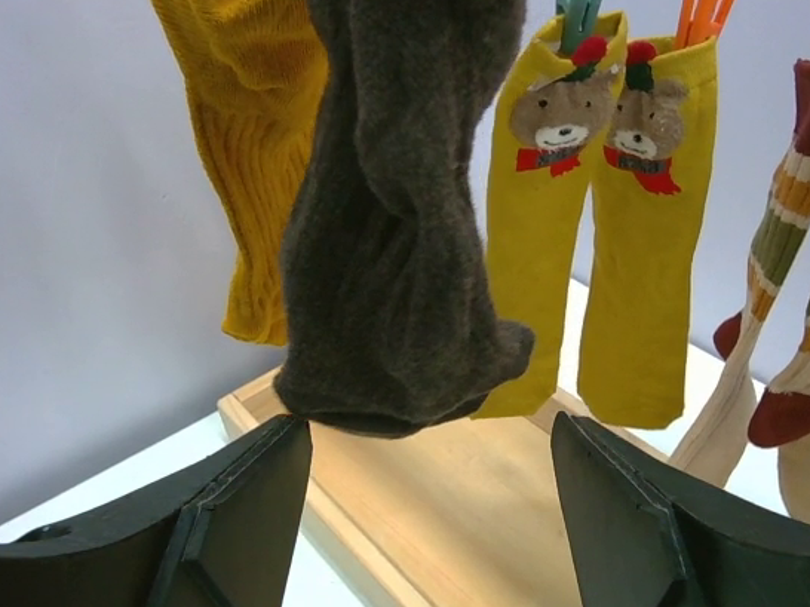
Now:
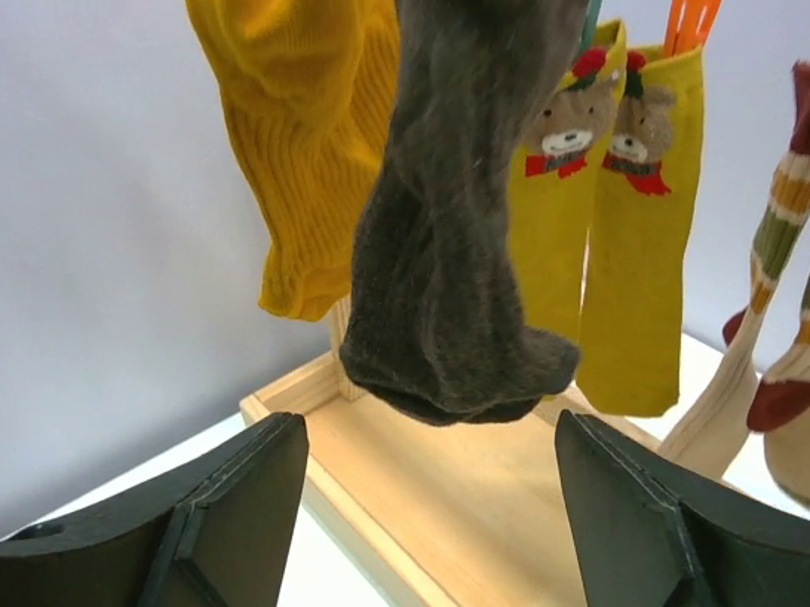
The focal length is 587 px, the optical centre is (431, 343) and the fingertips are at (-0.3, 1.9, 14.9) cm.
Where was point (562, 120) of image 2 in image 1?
[558, 113]
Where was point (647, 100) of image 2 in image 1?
[658, 93]
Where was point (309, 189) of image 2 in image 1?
[278, 199]
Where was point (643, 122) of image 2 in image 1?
[652, 117]
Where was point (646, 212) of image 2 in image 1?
[653, 213]
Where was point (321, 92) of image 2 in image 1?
[301, 84]
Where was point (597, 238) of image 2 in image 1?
[602, 239]
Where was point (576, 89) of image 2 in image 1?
[573, 81]
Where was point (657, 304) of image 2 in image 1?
[663, 310]
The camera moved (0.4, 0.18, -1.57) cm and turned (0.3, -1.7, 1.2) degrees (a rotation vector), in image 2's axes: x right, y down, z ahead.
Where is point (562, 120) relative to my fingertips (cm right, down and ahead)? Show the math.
In image 1: (558, 113)
Lens distortion: small
Without the rotation = (558, 113) rotated by (-0.3, 1.7, -1.2) degrees = (571, 112)
Parallax in x = 571 - 562 = 9 px, too small to triangulate
Depth ≈ 28.4 cm
Right of the camera = (x - centre x) * depth / focal length = (562 - 431) * 28.4 / 587 = 6.3 cm
Down from the camera = (y - centre y) * depth / focal length = (120 - 343) * 28.4 / 587 = -10.8 cm
Offset = (right, down, depth) - fingertips = (6.3, -10.8, 28.4) - (-0.3, 1.9, 14.9) = (6.6, -12.7, 13.5) cm
Between the fingers? no
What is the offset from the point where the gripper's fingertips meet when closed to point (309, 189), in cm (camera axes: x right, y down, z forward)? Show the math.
In image 1: (278, 199)
Lens distortion: too large to triangulate
Depth ≈ 16.4 cm
Right of the camera = (x - centre x) * depth / focal length = (309 - 431) * 16.4 / 587 = -3.4 cm
Down from the camera = (y - centre y) * depth / focal length = (189 - 343) * 16.4 / 587 = -4.3 cm
Offset = (right, down, depth) - fingertips = (-3.4, -4.3, 16.4) - (-0.3, 1.9, 14.9) = (-3.1, -6.2, 1.5) cm
Between the fingers? no
